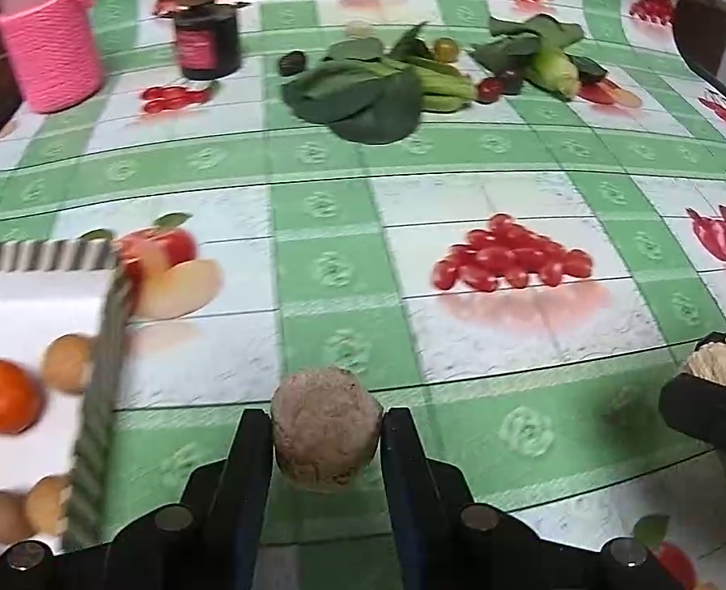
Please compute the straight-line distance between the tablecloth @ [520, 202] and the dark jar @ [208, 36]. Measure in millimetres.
276 mm

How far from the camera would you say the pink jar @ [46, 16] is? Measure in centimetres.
28.8 cm

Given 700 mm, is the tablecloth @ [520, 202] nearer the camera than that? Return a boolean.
true

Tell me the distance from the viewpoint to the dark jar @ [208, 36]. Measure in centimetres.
35.4 cm

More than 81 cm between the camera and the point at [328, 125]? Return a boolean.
false

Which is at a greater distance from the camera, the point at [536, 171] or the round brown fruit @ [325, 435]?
the point at [536, 171]

